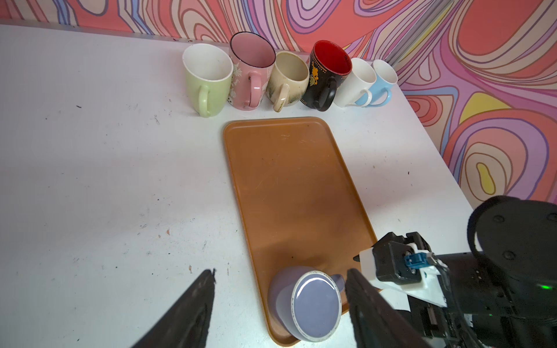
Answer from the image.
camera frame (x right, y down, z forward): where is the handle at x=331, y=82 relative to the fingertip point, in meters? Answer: 0.114, -0.234, 0.335
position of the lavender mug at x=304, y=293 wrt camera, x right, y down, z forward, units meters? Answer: 0.032, 0.149, 0.255
